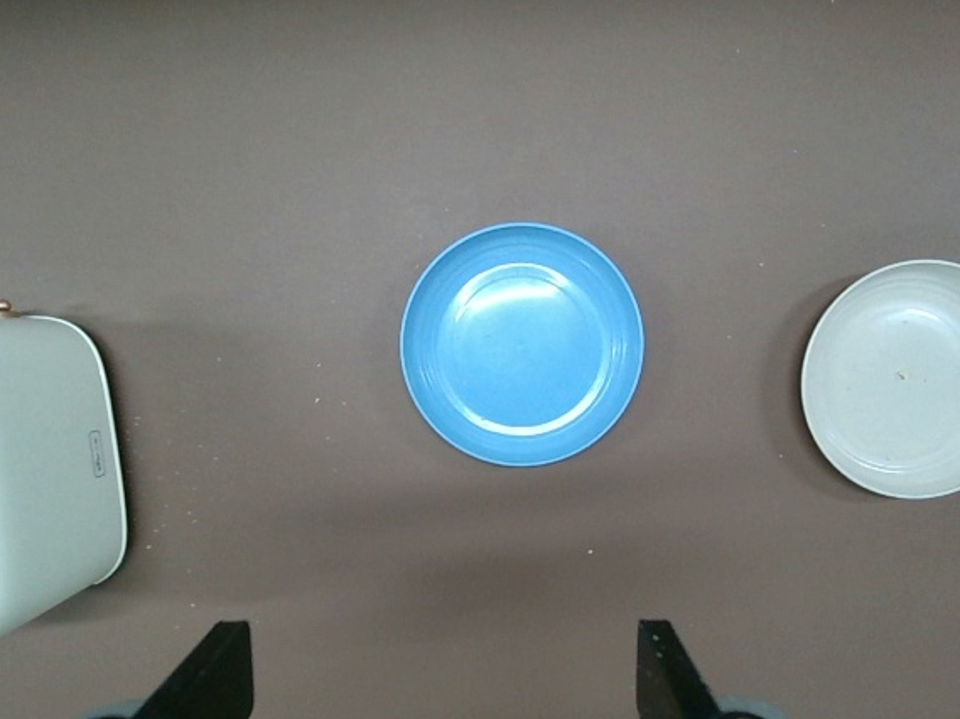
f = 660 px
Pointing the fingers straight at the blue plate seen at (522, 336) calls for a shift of thirty-eight millimetres to the right and seventy millimetres up.
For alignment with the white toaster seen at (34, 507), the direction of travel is left.
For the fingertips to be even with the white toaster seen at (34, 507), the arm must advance two hundred seventy-eight millimetres.
